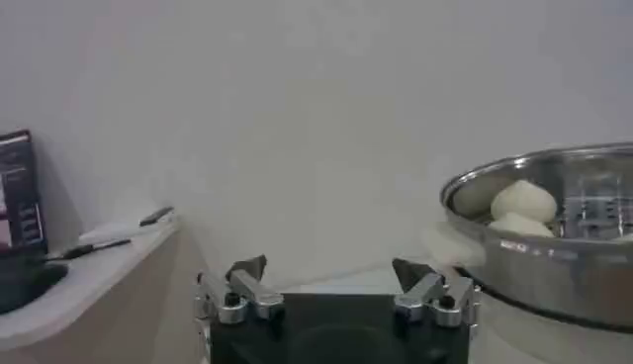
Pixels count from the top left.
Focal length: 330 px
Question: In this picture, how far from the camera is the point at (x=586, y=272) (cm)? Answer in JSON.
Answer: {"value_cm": 24.0}

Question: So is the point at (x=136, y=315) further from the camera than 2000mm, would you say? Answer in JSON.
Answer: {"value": false}

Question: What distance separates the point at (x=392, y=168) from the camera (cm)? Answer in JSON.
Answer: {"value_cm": 65.4}

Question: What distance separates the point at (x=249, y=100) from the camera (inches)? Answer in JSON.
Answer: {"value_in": 24.9}

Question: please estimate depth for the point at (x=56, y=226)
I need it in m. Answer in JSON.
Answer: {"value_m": 0.696}

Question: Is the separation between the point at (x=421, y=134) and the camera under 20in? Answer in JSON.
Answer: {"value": false}

